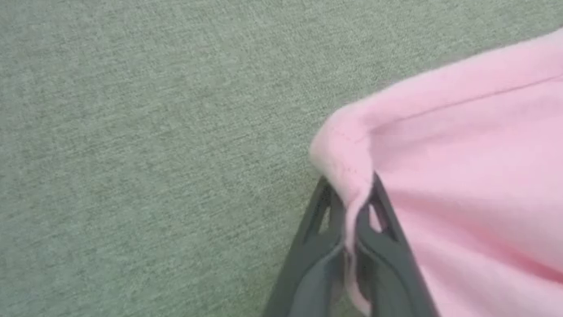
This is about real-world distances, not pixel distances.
Question: Measure point x=335, y=2 to point x=248, y=182, straight line.
Answer: Approx. 9.3 centimetres.

Question: Which is closer to the camera if you compare point x=81, y=89 and point x=335, y=2?
Answer: Point x=81, y=89.

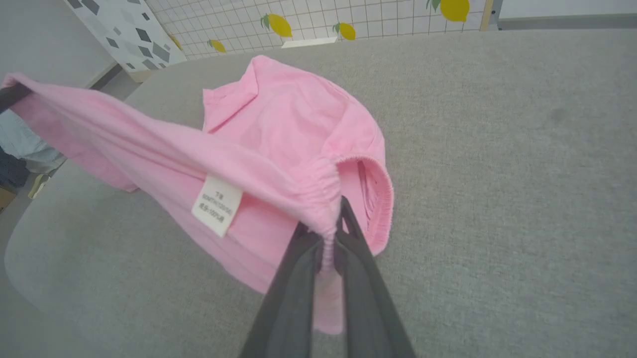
Question: Measure point x=554, y=208 to point x=404, y=269, straight line.
Answer: Approx. 11.3 centimetres.

Question: Which is closer to the camera if you compare point x=108, y=321 and point x=554, y=208?
Answer: Point x=554, y=208.

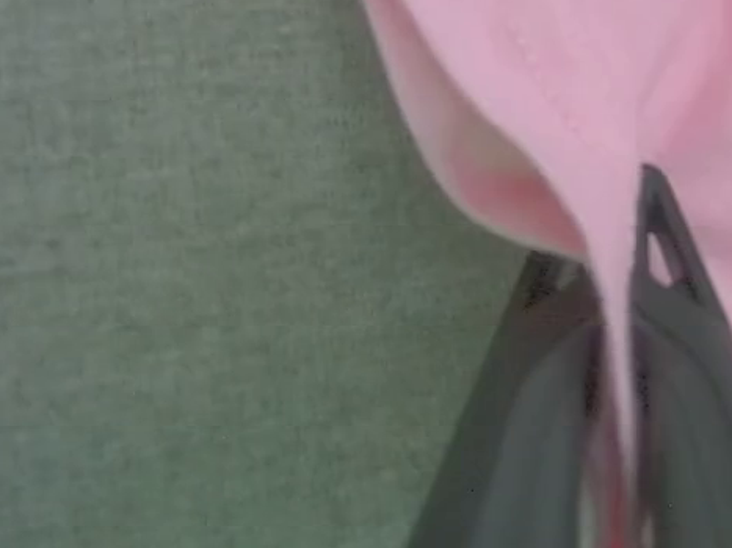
Question: Measure point x=69, y=293 to point x=317, y=54, straight line.
Answer: Approx. 4.9 centimetres.

